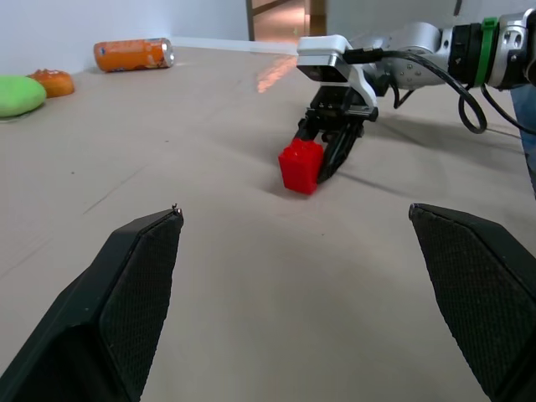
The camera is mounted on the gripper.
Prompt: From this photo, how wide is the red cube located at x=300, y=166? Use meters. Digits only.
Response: 0.04

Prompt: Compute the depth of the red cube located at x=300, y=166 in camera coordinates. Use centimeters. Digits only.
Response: 29

